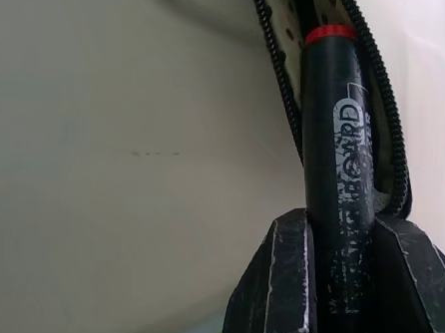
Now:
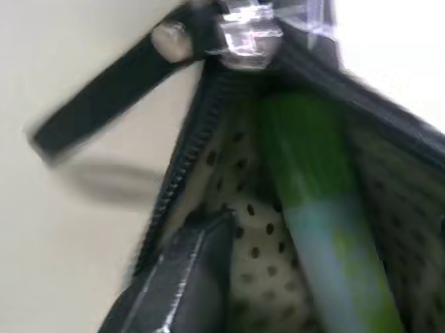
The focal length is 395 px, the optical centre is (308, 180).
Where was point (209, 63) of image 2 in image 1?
out of view
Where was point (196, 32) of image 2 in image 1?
out of view
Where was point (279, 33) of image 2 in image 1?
out of view
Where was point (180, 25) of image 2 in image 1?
out of view
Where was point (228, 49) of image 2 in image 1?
out of view
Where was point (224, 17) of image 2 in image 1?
out of view
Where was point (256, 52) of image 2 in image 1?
out of view
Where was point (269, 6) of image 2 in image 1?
out of view
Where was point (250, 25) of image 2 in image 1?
out of view
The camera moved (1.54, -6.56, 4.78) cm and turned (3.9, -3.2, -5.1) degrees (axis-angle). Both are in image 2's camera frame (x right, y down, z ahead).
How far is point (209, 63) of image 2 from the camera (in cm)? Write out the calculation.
In image 1: out of view, so can't triangulate
Depth by eye ≈ 7.5 cm
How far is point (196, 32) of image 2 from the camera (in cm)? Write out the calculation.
In image 1: out of view, so can't triangulate
Depth by eye ≈ 7.2 cm
